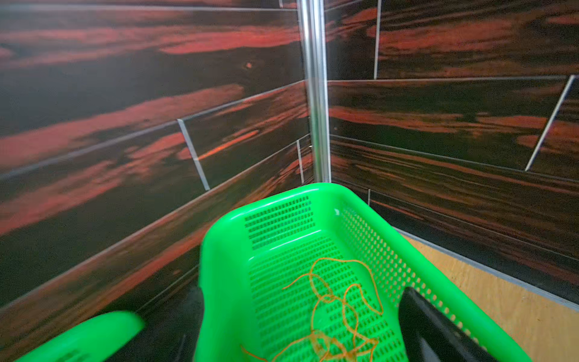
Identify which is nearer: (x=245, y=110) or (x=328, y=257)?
(x=245, y=110)

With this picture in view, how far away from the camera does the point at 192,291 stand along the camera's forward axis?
8.7 cm

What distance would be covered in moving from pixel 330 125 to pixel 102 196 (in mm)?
413

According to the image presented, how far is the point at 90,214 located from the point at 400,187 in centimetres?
48.9

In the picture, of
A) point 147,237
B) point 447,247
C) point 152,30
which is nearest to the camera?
point 152,30

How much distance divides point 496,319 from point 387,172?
26.1cm

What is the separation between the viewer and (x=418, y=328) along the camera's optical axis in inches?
3.08

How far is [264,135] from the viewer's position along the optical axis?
392mm

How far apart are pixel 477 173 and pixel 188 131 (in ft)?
1.449

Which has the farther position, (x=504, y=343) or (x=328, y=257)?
(x=328, y=257)

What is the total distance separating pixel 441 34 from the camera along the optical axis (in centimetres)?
28.0

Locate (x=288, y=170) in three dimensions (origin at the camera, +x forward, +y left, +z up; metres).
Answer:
(0.471, 0.024, 0.029)

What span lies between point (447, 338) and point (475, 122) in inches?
13.24

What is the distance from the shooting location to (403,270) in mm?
265

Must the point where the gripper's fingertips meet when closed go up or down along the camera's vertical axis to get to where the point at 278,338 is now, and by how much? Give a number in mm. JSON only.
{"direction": "down", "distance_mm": 149}

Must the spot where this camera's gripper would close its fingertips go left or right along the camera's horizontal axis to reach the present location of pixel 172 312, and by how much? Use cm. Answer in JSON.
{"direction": "left", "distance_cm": 4.6}

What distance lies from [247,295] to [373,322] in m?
0.195

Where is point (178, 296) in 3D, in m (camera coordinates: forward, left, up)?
(0.347, 0.206, -0.179)

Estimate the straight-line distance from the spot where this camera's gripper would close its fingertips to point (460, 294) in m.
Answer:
0.211

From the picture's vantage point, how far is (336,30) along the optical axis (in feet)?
1.229

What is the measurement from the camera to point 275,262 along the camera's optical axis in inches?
15.04

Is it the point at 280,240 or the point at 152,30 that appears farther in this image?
the point at 280,240

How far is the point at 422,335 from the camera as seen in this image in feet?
0.250

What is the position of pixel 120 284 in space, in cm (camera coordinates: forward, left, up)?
(27.6, 24.4, -12.7)

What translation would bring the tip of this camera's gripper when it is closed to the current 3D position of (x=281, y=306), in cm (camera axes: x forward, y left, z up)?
(22.2, 2.7, -12.7)

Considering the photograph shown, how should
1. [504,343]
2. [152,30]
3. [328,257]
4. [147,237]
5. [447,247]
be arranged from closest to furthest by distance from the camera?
[504,343] < [152,30] < [147,237] < [328,257] < [447,247]

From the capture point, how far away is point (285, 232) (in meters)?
0.410
